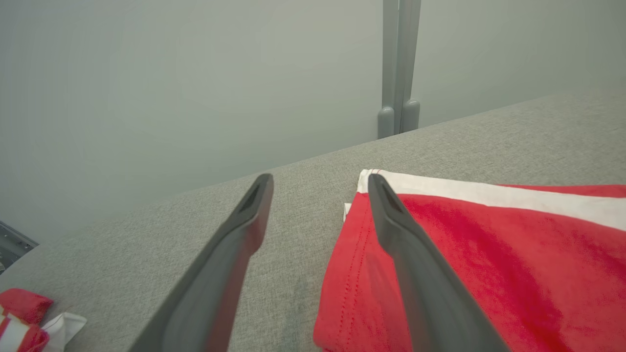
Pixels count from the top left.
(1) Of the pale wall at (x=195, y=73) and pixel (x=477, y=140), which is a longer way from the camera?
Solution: the pale wall at (x=195, y=73)
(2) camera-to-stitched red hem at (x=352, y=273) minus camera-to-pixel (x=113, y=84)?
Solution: approximately -26.6 centimeters
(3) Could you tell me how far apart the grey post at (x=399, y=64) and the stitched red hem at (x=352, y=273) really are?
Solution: approximately 47.9 centimeters
